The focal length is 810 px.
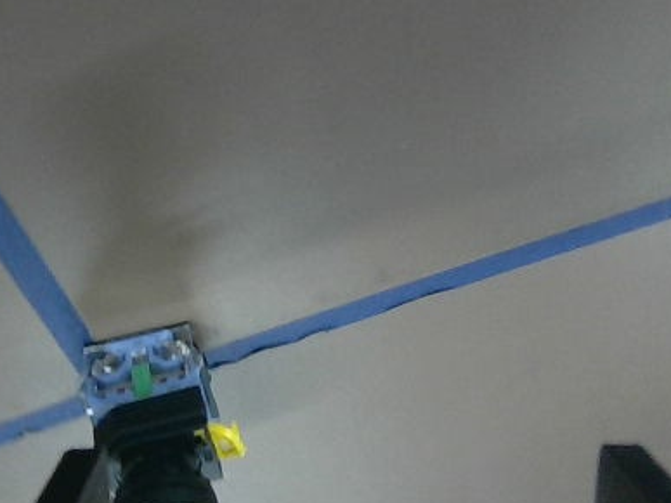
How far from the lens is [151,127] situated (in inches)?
7.69

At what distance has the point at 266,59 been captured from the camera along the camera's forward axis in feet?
0.628

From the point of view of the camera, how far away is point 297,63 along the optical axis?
0.636 feet

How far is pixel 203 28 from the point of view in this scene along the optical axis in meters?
0.182

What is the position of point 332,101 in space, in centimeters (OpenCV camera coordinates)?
(-0.1, -3.7, 20.4)

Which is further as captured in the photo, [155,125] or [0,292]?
[0,292]

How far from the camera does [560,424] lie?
1.086 ft

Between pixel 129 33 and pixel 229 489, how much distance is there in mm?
187

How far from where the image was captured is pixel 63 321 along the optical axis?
0.229 m

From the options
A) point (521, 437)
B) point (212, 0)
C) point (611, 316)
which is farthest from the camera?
point (521, 437)

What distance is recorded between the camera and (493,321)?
10.91 inches

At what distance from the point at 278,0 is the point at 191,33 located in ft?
0.068

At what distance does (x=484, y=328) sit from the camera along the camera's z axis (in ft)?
0.915

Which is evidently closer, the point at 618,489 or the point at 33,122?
the point at 618,489

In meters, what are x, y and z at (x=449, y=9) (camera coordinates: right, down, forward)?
(0.027, -0.057, 0.195)

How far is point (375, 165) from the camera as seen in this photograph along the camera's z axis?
0.724 ft

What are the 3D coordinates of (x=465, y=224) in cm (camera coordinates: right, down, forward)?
(3.9, -0.8, 24.4)

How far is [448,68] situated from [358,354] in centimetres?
10.5

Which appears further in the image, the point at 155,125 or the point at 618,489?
the point at 155,125

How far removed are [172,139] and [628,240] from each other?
15.2 centimetres

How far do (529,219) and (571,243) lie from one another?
0.021 m

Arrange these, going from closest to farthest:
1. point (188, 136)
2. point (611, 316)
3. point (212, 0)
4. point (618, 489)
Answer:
point (618, 489)
point (212, 0)
point (188, 136)
point (611, 316)
